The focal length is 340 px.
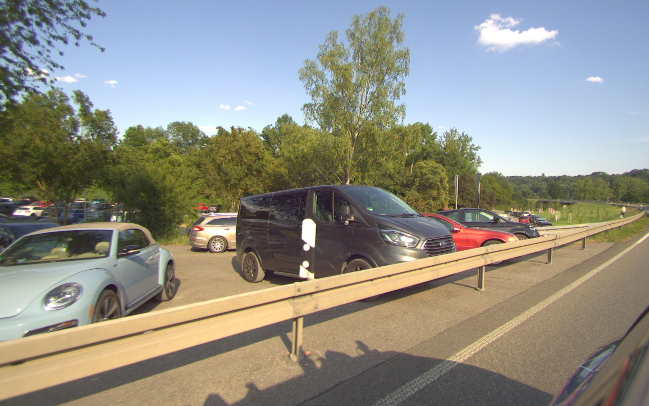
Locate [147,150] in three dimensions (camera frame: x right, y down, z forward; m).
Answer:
(-13.44, -3.68, 26.15)

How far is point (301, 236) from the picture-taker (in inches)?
258

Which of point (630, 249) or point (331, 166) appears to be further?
point (331, 166)

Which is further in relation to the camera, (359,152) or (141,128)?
(141,128)

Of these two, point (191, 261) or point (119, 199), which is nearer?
point (191, 261)

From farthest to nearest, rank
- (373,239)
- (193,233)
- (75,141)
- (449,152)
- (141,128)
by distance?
1. (449,152)
2. (141,128)
3. (75,141)
4. (193,233)
5. (373,239)

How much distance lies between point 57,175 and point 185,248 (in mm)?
19892

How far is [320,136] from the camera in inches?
869

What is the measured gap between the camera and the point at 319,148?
25.5m

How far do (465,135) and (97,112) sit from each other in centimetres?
7251

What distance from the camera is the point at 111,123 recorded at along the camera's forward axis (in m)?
26.5

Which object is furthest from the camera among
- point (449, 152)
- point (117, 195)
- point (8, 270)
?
point (449, 152)

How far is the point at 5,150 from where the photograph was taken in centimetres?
2286

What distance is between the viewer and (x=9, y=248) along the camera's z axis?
15.0 ft

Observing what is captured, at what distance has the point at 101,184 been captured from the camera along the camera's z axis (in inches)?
1065

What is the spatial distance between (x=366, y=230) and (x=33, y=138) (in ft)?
101

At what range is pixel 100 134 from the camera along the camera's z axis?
2567 cm

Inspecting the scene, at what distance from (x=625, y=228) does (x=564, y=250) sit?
9816mm

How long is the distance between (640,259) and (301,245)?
29.5 feet

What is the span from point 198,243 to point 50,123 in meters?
18.8

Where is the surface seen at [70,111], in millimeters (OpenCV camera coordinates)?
(-17850, -6037, 24013)

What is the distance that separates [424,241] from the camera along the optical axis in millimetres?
5103

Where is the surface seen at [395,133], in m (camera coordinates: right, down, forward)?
(4.55, -3.81, 20.20)
